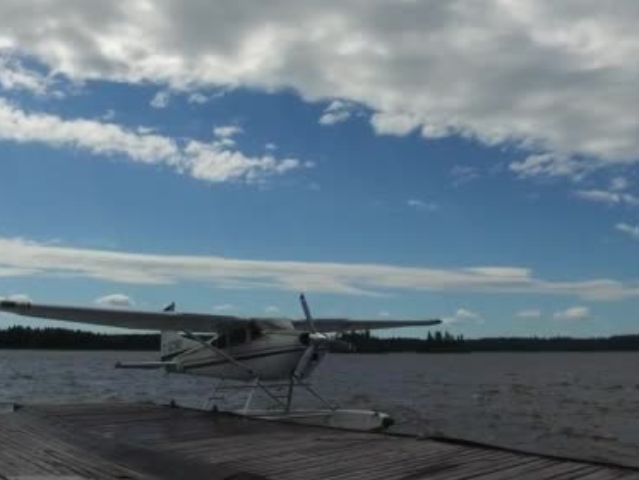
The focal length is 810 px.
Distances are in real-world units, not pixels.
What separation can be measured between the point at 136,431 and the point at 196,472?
13.3 ft

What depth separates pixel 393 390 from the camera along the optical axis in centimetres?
4154

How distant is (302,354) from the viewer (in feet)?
49.3

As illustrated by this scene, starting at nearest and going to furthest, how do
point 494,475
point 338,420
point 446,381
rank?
point 494,475, point 338,420, point 446,381

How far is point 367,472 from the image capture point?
8.00 m

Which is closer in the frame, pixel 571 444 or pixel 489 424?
pixel 571 444

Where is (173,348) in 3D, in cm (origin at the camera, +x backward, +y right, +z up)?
(-1870, -337, -253)

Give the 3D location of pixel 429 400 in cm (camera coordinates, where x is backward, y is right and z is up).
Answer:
(-3315, 451, -660)

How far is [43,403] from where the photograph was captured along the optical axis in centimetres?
1521

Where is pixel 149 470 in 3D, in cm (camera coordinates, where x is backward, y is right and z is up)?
(-825, -174, -236)

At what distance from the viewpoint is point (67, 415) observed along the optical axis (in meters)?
13.4

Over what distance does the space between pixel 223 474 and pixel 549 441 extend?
12.8m

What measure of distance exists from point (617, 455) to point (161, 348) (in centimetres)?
1067

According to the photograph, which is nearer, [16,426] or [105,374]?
[16,426]

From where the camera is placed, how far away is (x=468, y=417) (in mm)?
24712

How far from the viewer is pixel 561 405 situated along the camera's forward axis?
3102cm

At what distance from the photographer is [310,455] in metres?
9.17

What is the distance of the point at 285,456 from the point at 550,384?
145 ft

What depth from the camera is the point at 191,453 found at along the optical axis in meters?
9.46

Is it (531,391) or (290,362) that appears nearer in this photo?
(290,362)

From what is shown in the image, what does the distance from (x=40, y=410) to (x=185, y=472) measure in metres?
6.99

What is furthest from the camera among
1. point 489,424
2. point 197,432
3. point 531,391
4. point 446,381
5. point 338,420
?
point 446,381

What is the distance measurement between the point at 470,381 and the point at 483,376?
40.8 ft
